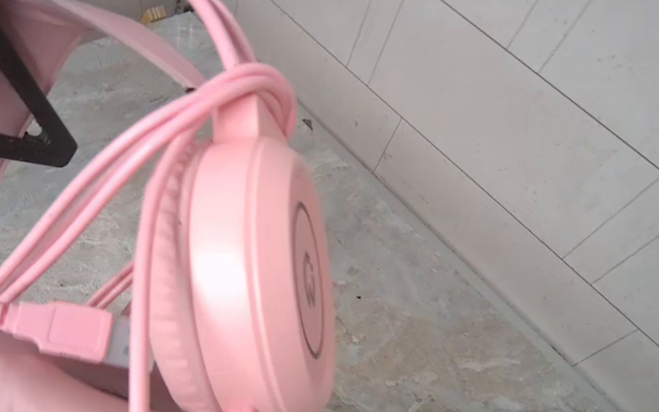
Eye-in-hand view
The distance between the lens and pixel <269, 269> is 11.0 centimeters.
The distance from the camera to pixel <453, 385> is 47.3 centimeters.
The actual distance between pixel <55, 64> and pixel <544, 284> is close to 52.6 centimeters.
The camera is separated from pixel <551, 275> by 54.6 centimeters.
